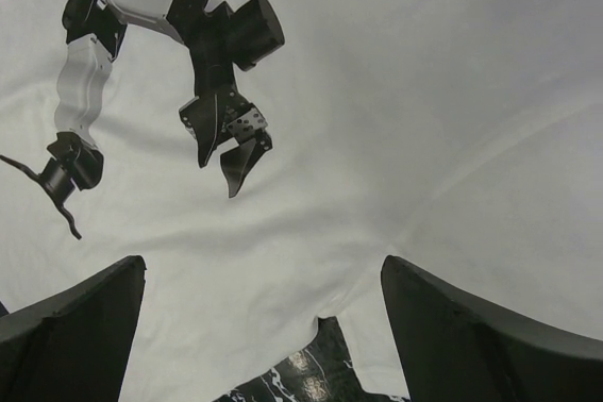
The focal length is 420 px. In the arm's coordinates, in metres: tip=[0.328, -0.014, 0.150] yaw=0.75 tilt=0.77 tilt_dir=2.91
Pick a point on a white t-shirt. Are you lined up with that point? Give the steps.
White t-shirt: at (429, 96)
Spot straight below the gripper: (368, 194)
Gap right in the picture: about 0.033 m
Gap up in the picture: about 0.060 m
Picture right, in the arm's axes = (cos(yaw), sin(yaw)) = (cos(0.75), sin(0.75)) = (0.732, 0.682)
Picture up, in the arm's axes = (-sin(yaw), cos(yaw)) = (-0.682, 0.732)
Move = gap right * picture right + gap up * picture up = 0.033 * (0.732, 0.682) + 0.060 * (-0.682, 0.732) = (-0.017, 0.066) m
Goal = tip + move = (0.328, -0.014) + (-0.017, 0.066) = (0.311, 0.052) m
Distance to move = sqrt((-0.017)^2 + 0.066^2) = 0.068 m
Lined up (within 0.02 m)? 0.068 >= 0.02, so no
